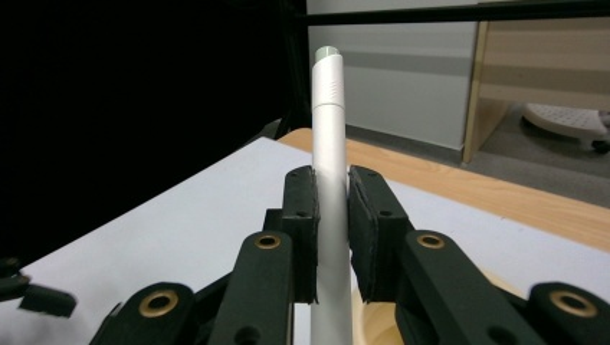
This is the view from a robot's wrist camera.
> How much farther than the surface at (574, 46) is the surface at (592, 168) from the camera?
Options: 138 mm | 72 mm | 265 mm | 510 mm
265 mm
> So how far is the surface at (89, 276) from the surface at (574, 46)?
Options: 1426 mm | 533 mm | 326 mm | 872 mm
1426 mm
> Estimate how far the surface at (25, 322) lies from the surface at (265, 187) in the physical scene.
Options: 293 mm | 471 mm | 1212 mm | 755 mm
293 mm
